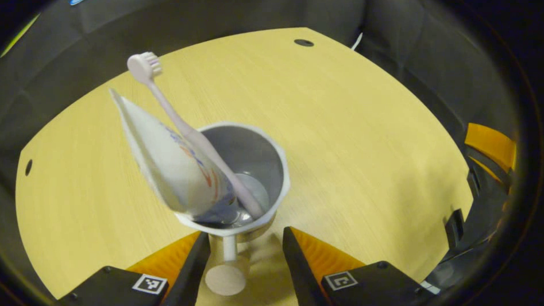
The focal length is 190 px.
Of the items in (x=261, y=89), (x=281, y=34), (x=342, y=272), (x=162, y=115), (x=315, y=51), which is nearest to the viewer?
(x=342, y=272)

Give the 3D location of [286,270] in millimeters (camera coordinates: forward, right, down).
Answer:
(171, 23, 153)

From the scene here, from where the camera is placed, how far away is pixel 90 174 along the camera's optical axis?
0.661ft

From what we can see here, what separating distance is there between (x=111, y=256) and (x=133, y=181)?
0.142 m

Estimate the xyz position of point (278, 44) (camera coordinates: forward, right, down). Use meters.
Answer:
(0.439, 0.034, -0.353)

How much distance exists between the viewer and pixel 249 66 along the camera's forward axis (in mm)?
365

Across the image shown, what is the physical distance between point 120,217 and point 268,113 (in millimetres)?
298

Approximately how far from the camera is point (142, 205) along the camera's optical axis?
7.58 inches

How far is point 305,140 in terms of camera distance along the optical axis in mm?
272

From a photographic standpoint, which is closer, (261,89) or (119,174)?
(119,174)

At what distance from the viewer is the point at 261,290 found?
15.4cm

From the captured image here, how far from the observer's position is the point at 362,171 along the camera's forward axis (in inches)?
9.72

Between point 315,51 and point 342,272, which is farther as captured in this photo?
point 315,51

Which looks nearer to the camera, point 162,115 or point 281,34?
point 162,115

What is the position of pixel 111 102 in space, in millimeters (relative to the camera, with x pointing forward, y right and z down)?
(305, -390, -150)

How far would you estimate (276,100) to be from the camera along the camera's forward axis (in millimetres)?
312

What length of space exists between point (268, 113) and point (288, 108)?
3.7 cm

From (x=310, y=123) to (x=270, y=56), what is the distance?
24.8 centimetres

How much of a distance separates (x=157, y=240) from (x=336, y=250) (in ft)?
0.673

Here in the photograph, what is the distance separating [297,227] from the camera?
0.202m

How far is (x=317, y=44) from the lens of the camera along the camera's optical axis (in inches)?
18.09

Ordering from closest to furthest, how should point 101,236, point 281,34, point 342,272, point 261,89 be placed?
point 342,272, point 101,236, point 261,89, point 281,34

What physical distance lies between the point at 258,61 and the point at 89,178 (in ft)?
1.494
